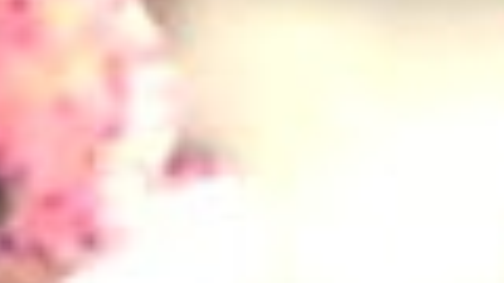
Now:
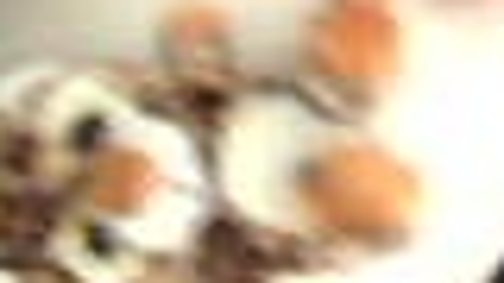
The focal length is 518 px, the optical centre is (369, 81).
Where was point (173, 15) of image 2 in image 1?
out of view
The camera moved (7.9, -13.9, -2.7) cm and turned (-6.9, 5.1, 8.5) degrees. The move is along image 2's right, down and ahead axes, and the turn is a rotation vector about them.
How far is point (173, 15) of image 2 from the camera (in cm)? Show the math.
Same point in image 1: out of view, so can't triangulate
Depth ≈ 21.0 cm
